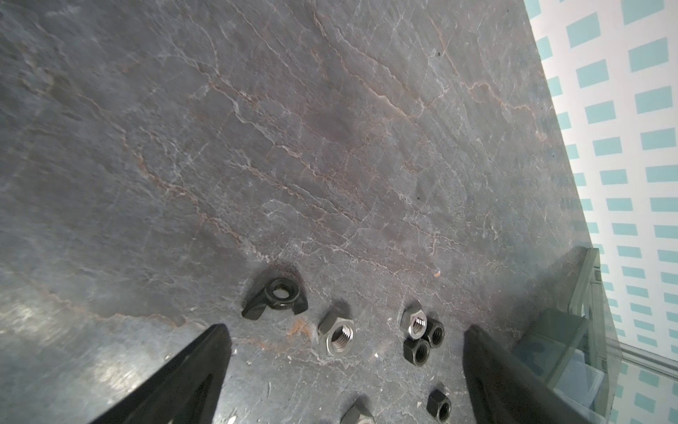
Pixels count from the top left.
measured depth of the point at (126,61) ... 11 cm.
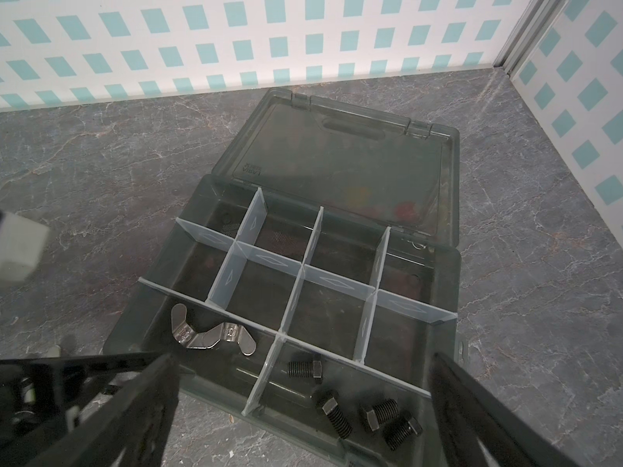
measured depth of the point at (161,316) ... 29 cm.
